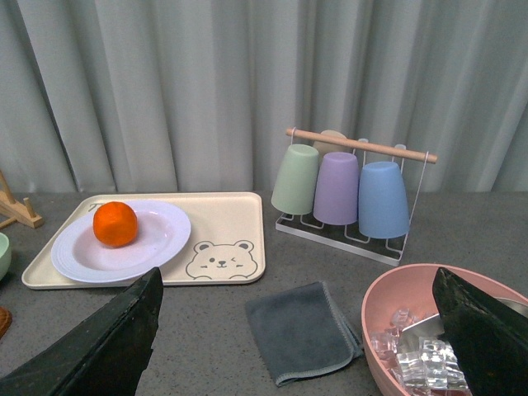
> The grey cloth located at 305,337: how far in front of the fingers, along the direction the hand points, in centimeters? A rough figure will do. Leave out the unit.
20
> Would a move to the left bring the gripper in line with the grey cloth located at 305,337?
no
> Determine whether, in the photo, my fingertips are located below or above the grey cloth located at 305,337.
above
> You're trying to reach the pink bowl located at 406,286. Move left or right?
right
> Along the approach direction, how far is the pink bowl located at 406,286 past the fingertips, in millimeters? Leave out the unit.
224
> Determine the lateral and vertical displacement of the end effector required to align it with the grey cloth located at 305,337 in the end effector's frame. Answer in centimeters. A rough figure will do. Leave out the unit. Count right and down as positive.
(4, 29)
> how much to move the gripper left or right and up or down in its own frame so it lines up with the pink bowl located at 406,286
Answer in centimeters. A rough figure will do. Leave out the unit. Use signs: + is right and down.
(17, 23)
